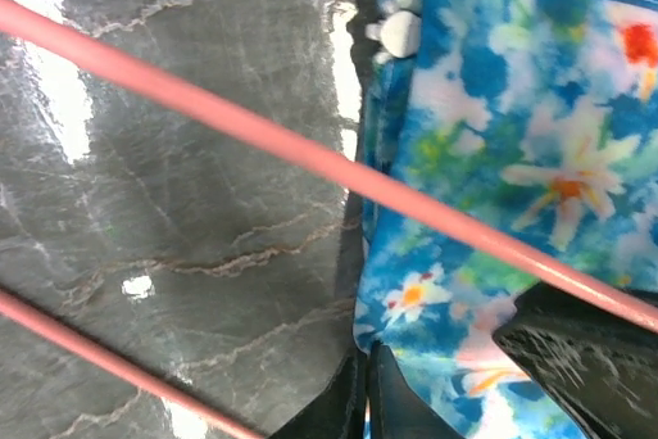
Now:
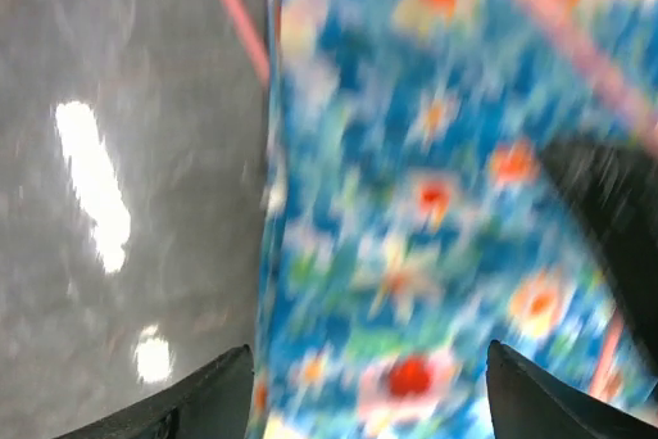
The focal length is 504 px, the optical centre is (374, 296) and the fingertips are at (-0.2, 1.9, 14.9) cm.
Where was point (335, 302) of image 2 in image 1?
[469, 205]
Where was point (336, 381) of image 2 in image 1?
[440, 312]
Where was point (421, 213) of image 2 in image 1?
[625, 76]
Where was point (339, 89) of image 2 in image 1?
out of view
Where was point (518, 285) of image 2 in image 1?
out of view
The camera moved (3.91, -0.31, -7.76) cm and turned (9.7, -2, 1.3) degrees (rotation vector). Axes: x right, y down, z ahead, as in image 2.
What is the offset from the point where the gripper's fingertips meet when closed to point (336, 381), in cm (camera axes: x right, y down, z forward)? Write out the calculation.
Same point in image 1: (440, 312)
Lens distortion: small
Corrected for the turn = (440, 312) rotated by (-9.7, 2, -1.3) degrees = (461, 397)
Shift in x = 461 - 336 = 125 px
Pixels from centre = 461 - 374 = 87 px
Depth = (focal length * move right - pixels from centre * move ahead) / shift = (504 * 3.91 - 87 * (-7.76)) / 125 = (1970.64 - (-675.12)) / 125 = 2645.76 / 125 = 21.2 cm
Right of the camera = (x - centre x) * depth / focal length = (336 - 374) * 21.2 / 504 = -1.6 cm
Down from the camera = (y - centre y) * depth / focal length = (381 - 296) * 21.2 / 504 = 3.6 cm
From the fingertips = (right, down, depth) - fingertips = (-1.6, 3.6, 21.2) - (-0.2, 1.9, 14.9) = (-1.4, 1.7, 6.3) cm
Is that point where the fingertips would close? no
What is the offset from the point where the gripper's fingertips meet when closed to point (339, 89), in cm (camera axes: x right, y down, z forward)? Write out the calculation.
Same point in image 1: out of view, so can't triangulate
Estimated depth ≈ 18.2 cm
Right of the camera = (x - centre x) * depth / focal length = (339 - 374) * 18.2 / 504 = -1.3 cm
Down from the camera = (y - centre y) * depth / focal length = (89 - 296) * 18.2 / 504 = -7.5 cm
From the fingertips = (right, down, depth) - fingertips = (-1.3, -7.5, 18.2) - (-0.2, 1.9, 14.9) = (-1.1, -9.4, 3.3) cm
Is that point where the fingertips would close? no
